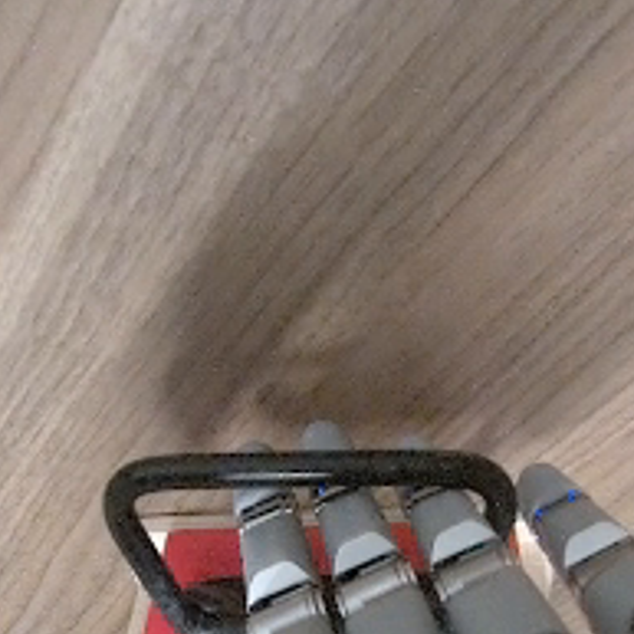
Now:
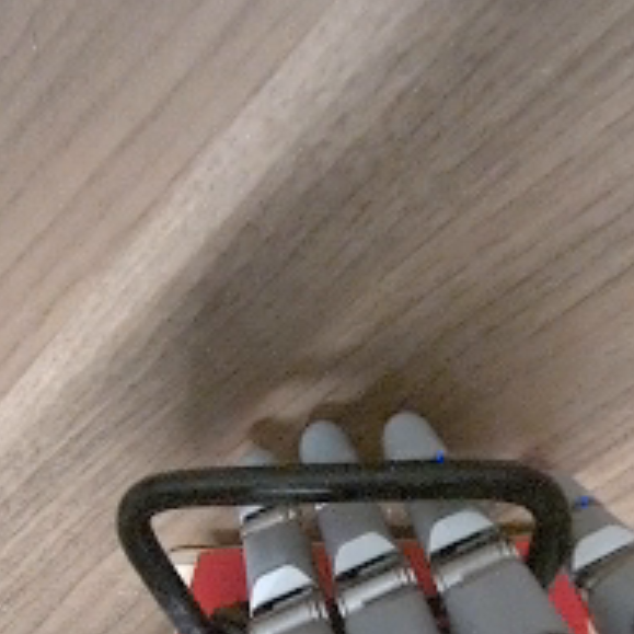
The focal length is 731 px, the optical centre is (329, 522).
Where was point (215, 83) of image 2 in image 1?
[71, 16]
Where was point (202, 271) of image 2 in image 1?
[99, 213]
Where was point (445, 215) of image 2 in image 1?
[319, 116]
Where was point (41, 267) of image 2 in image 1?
out of view
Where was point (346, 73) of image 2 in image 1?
out of view
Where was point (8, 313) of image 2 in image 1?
out of view
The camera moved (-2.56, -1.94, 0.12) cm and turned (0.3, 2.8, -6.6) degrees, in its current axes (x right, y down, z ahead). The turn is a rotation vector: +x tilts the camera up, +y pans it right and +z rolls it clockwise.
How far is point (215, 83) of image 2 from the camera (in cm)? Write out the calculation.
In image 1: (71, 16)
Lens distortion: small, but non-square pixels can throw off triangulation
Depth ≈ 14.5 cm
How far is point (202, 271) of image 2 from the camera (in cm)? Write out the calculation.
In image 1: (99, 213)
Lens distortion: small, but non-square pixels can throw off triangulation
Depth ≈ 17.3 cm
